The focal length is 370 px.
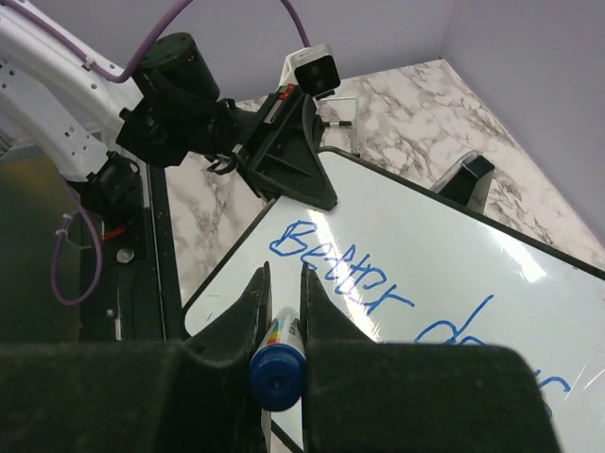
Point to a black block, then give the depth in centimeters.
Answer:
(463, 175), 47.6 centimeters

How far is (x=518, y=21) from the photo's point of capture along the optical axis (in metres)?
0.693

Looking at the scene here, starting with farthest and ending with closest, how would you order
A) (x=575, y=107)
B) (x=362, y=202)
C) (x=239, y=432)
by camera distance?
(x=575, y=107) → (x=362, y=202) → (x=239, y=432)

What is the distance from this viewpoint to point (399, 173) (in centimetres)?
72.7

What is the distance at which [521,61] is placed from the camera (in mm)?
712

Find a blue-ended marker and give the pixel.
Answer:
(279,363)

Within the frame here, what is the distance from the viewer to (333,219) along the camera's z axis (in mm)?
306

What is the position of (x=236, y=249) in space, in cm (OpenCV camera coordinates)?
(-5.9, 1.8, 32.2)

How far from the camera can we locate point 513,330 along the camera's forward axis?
0.232 metres

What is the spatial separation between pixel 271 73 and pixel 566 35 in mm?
570

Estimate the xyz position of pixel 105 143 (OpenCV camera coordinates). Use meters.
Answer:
(-0.312, -0.132, 0.575)

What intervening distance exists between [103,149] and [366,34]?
626mm

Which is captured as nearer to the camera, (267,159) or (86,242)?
(267,159)

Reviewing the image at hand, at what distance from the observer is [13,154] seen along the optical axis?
30.62 inches

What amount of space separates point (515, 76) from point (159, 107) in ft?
2.298

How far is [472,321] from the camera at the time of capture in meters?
0.242

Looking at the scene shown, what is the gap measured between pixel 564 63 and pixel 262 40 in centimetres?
57.0

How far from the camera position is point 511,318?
23.5 centimetres

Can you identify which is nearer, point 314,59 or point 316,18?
point 314,59
